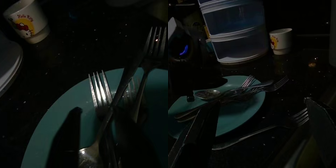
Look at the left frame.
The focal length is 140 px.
The forks near x=149, y=53 are at a depth of 18.5 cm.
As far as I can tell, the point at x=94, y=131 is 15.3 cm from the camera.
The point at x=92, y=155 lies at roughly 11.8 cm from the camera.
Comparing the point at x=122, y=44 and the point at x=106, y=159, the more distant object is the point at x=122, y=44.
The z-distance from the camera to the point at x=75, y=52 is 26.2 cm.
As far as I can tell, the point at x=141, y=62 is 17.6 cm from the camera.
The scene depth at the point at x=31, y=149 is 15.8 cm.
